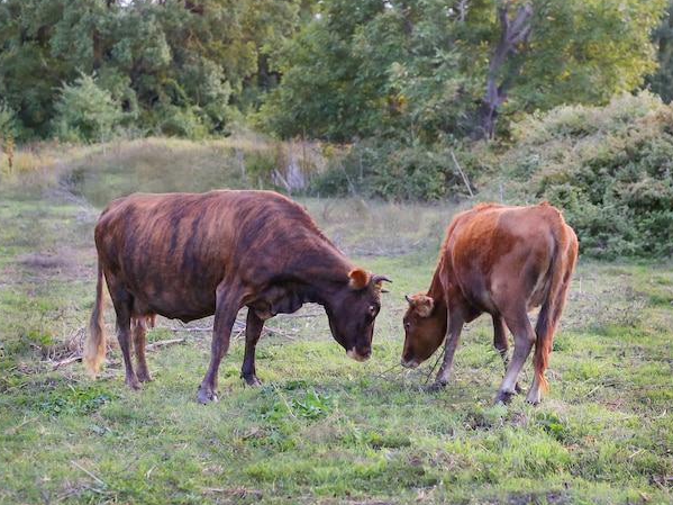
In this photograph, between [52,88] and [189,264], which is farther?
[52,88]

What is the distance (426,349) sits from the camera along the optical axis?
706 centimetres

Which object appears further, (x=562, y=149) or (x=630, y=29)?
(x=630, y=29)

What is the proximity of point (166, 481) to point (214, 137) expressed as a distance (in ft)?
108

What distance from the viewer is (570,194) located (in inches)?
565

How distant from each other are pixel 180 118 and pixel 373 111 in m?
13.5

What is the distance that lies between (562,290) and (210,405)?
2.80m

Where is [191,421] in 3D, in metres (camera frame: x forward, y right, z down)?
(5.49, -1.00, 1.16)

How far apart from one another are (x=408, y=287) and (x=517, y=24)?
1547 centimetres

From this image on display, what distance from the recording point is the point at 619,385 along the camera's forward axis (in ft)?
21.6

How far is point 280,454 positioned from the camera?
4829mm

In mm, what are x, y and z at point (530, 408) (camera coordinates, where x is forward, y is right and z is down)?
(5524, 1350, 1085)

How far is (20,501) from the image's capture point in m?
4.20

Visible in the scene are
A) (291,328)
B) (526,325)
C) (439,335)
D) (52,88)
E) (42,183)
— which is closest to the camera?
(526,325)

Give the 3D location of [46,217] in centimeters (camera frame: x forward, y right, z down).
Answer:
(1789, -652, -78)

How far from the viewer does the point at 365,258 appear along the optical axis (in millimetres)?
13632

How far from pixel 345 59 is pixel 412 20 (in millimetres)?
2691

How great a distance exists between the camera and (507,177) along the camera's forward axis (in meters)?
16.3

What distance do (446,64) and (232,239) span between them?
18.0 meters

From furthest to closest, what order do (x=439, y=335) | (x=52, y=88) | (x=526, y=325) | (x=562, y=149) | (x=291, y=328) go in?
(x=52, y=88) → (x=562, y=149) → (x=291, y=328) → (x=439, y=335) → (x=526, y=325)

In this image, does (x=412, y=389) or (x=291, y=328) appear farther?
(x=291, y=328)

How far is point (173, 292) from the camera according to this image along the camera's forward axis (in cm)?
655

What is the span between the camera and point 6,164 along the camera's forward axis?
24622mm
